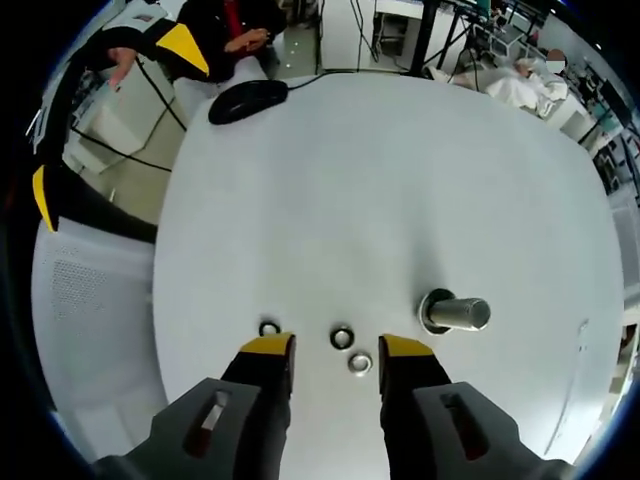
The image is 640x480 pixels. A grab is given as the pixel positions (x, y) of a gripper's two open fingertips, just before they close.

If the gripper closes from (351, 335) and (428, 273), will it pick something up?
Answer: No

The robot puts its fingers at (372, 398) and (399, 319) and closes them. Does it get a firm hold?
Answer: No

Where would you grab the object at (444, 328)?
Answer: [[445, 344], [452, 283]]

